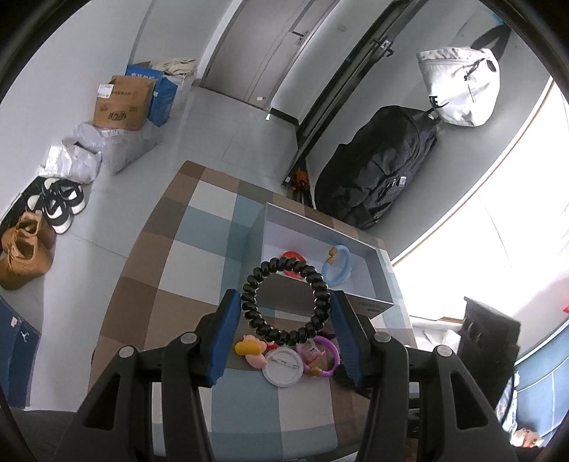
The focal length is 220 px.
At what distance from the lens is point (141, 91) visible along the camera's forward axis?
0.611 meters

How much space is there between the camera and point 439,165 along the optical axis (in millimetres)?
455

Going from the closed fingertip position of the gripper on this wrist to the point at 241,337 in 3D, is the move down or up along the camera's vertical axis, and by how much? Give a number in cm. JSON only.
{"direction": "down", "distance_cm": 5.8}

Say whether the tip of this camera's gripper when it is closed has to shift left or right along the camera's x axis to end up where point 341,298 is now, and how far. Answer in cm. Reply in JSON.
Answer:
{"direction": "right", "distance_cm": 2.9}

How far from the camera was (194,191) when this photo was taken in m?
0.287

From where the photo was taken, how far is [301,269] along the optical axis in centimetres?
12.5

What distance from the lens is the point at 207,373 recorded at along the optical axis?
0.203 feet

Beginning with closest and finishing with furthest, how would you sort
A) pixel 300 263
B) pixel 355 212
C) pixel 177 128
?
1. pixel 300 263
2. pixel 355 212
3. pixel 177 128

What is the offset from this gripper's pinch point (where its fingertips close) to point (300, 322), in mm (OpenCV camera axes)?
(20, 57, 111)

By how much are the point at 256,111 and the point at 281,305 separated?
2.329 metres

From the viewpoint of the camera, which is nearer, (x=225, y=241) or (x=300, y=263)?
(x=300, y=263)

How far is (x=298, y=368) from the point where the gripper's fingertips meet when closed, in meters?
0.112

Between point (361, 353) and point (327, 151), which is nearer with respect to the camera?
point (361, 353)

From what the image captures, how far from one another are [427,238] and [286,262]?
0.516 metres

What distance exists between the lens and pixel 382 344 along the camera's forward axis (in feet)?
0.230

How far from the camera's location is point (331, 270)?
0.318 metres

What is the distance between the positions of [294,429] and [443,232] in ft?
1.818

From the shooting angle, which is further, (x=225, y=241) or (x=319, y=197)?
(x=319, y=197)

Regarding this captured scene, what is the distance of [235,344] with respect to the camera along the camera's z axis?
0.623 feet

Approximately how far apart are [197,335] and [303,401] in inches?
6.57

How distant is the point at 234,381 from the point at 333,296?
0.423 ft

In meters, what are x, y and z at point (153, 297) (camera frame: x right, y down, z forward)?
(-0.122, 0.052, 0.174)

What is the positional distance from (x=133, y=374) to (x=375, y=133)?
2.242 ft

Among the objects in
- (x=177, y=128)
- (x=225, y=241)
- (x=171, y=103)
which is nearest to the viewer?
(x=225, y=241)

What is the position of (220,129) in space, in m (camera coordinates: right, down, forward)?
(-0.452, -0.812, 1.377)

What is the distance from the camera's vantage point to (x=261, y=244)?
20.7 centimetres

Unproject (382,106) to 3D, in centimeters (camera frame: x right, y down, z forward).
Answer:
(44.8, -62.3, 78.7)
